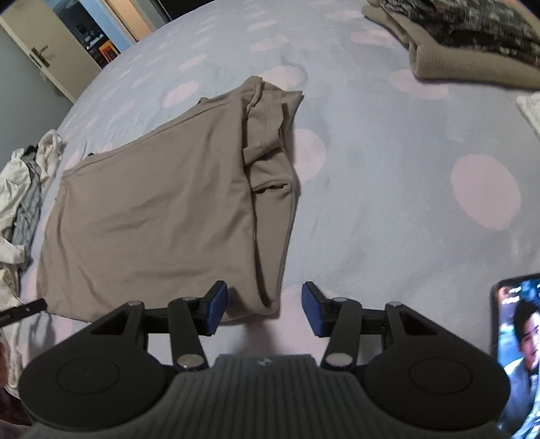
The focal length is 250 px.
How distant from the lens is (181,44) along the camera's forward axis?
0.570 metres

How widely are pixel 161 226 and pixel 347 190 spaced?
172 mm

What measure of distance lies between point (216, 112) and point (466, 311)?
315mm

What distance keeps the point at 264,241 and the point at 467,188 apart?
0.169 metres

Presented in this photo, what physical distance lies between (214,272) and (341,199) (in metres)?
0.111

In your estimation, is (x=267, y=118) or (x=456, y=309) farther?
(x=267, y=118)

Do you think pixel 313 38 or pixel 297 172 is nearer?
pixel 297 172

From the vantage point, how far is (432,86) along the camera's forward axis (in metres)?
0.202

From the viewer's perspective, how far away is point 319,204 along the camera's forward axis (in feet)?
0.620

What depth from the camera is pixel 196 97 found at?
339 millimetres

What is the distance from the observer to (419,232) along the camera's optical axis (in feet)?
0.498

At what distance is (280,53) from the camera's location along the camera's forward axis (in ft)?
1.080

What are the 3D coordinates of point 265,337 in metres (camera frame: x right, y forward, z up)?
(0.000, 0.158, -0.073)

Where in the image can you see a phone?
(516,351)

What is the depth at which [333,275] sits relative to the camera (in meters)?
0.162

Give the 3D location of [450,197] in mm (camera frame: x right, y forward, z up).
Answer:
(139, 152, 24)

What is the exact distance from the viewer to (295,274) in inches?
6.73

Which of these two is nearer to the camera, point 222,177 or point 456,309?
point 456,309
